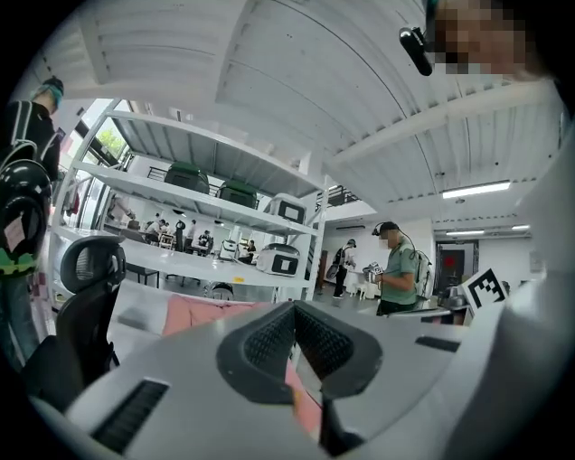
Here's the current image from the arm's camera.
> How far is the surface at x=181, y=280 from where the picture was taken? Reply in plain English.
The distance between the lens and the surface at x=181, y=280 is 85.2 in.
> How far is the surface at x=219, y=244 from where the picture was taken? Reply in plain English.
The distance between the lens and the surface at x=219, y=244 is 222.0 in.
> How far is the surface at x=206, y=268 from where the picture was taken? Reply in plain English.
The distance between the lens and the surface at x=206, y=268 is 30.0 in.
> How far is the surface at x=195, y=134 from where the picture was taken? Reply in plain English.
The distance between the lens and the surface at x=195, y=134 is 27.6 in.
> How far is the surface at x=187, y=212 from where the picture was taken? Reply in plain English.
The distance between the lens and the surface at x=187, y=212 is 45.4 in.
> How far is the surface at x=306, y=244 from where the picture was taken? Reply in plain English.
The distance between the lens and the surface at x=306, y=244 is 58.9 in.
